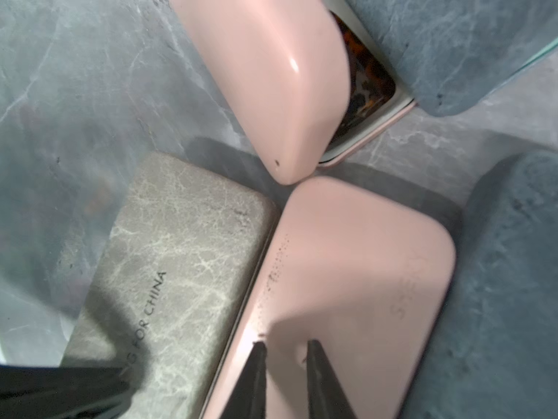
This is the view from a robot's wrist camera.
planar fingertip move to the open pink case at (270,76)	Left by 2 mm, up by 89 mm.
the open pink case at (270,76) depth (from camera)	68 mm.
